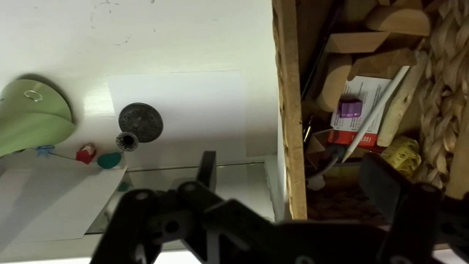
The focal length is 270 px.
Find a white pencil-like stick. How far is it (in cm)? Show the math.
Location: (393, 84)
Edge pixels: (341, 160), (407, 65)
Apparent size = sqrt((407 - 341)^2 + (160 - 65)^2) = 116 px
Actual size: about 13.3 cm
Depth = focal length * actual size / apparent size = 270 * 13.3 / 116 = 31.0 cm
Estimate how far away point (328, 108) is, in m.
0.314
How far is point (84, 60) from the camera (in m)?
0.524
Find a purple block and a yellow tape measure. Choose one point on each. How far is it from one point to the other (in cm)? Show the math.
Purple block: at (349, 110), depth: about 31.6 cm
Yellow tape measure: at (399, 154), depth: about 33.6 cm
Difference across the image: about 8.9 cm
Depth difference = 33.6 - 31.6 = 2.0 cm
Total distance = sqrt(difference across the image^2 + depth difference^2) = sqrt(8.9^2 + 2.0^2) = 9.1 cm
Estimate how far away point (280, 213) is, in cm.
51.9
